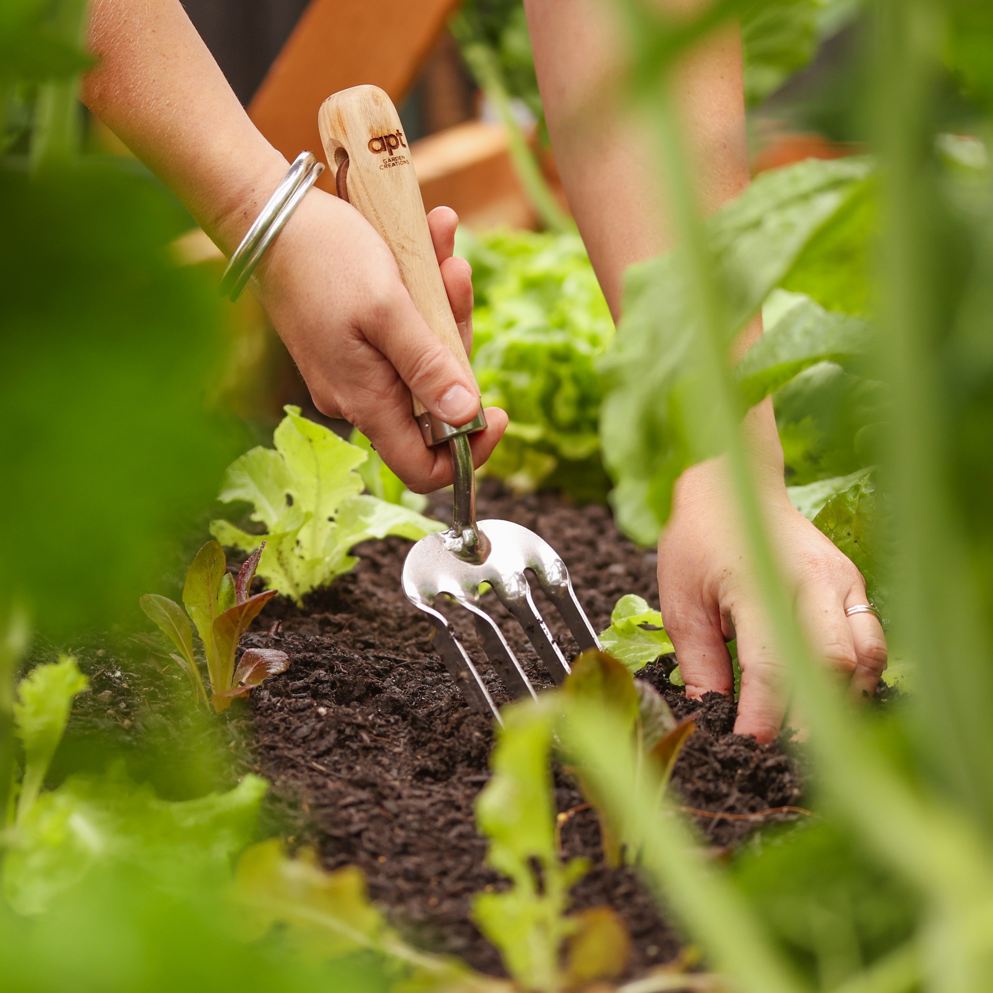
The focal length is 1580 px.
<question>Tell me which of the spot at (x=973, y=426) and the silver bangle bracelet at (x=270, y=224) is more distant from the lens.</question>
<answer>The silver bangle bracelet at (x=270, y=224).</answer>
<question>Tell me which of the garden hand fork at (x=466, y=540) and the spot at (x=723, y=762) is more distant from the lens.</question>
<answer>The garden hand fork at (x=466, y=540).</answer>
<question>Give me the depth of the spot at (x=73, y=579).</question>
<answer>About 37.0 centimeters.</answer>
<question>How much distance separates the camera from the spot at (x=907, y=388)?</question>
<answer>About 34.0 centimeters.</answer>
